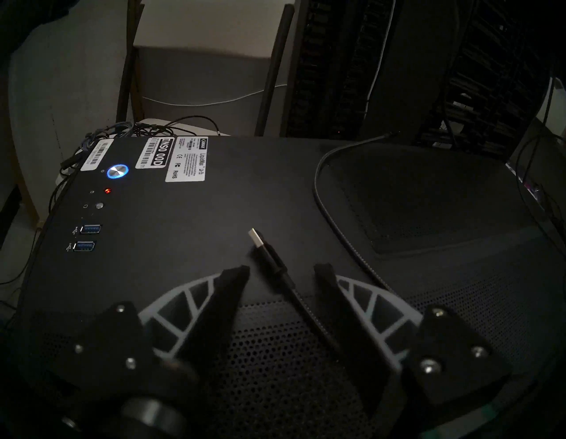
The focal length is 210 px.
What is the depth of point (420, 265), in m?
0.14
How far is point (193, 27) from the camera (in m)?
0.50
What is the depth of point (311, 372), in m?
0.09
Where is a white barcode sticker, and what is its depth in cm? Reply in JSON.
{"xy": [187, 165], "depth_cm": 17.7}
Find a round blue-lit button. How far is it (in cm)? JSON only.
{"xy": [116, 171], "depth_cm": 16.0}
